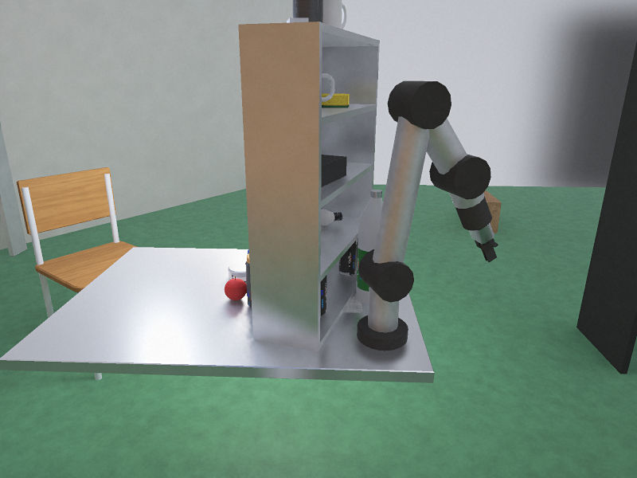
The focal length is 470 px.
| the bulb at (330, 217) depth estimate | 1.3 meters |
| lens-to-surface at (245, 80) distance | 0.9 meters |
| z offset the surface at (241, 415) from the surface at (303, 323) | 0.8 meters |
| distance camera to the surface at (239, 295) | 1.3 meters |
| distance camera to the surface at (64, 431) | 1.8 meters |
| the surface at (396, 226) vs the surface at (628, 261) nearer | The surface at (396, 226) |
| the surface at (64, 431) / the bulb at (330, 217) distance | 1.4 meters |
